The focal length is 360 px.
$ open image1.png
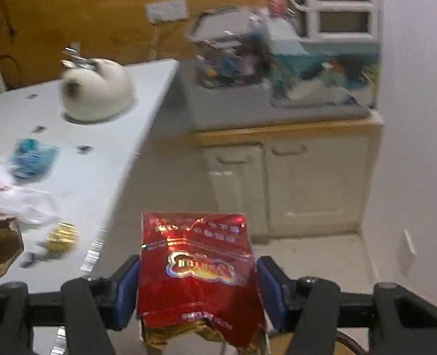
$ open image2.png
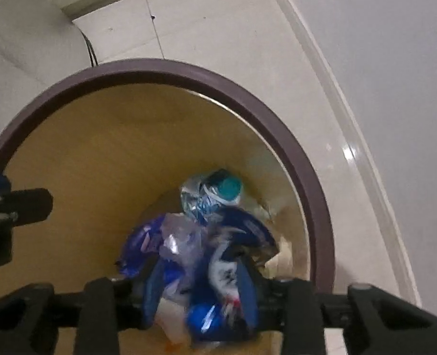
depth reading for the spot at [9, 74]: 478 millimetres
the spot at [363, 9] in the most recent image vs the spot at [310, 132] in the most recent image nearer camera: the spot at [363, 9] in the most recent image
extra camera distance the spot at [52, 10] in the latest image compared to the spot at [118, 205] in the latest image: 320 millimetres
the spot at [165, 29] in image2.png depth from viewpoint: 818 millimetres
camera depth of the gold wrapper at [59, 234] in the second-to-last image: 415 millimetres
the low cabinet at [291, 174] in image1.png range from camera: 1121 millimetres
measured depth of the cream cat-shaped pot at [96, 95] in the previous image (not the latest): 647 millimetres
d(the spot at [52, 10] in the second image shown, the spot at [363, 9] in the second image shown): 643 millimetres
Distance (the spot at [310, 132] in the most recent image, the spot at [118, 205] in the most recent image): 467 millimetres
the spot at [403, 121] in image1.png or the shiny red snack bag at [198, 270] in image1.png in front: the shiny red snack bag at [198, 270] in image1.png
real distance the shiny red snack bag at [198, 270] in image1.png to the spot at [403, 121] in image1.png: 832 millimetres
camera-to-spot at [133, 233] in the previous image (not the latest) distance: 509 millimetres
